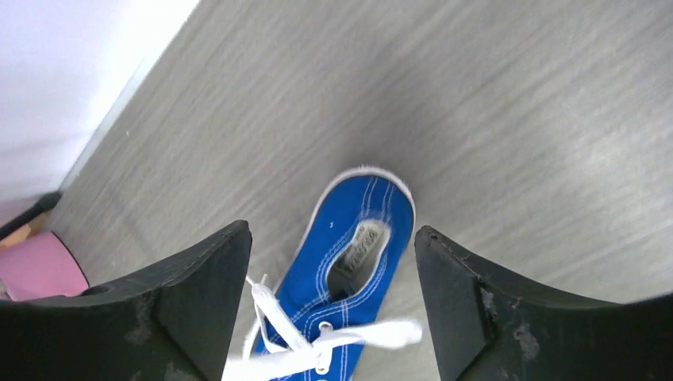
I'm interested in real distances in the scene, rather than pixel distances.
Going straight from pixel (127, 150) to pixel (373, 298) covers 29 centimeters.
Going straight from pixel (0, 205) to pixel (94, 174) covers 11 centimeters.
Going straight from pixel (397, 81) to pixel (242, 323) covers 26 centimeters.
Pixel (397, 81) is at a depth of 23 centimeters.
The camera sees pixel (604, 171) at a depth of 20 centimeters.
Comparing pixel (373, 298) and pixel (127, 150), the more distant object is pixel (127, 150).
